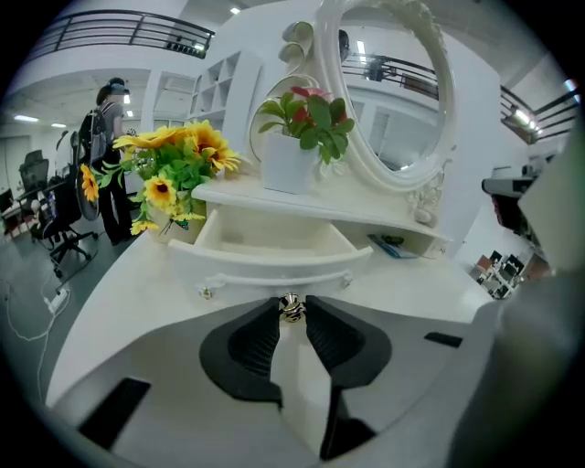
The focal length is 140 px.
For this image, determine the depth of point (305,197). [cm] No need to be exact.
approx. 18 cm
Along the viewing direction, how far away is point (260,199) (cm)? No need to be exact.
approx. 14 cm
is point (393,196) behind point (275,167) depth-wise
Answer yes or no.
yes
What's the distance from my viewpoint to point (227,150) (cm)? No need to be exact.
approx. 19 cm
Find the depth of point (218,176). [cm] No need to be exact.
approx. 18 cm
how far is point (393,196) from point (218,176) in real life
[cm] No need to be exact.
approx. 42 cm
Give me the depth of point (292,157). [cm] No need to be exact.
approx. 15 cm
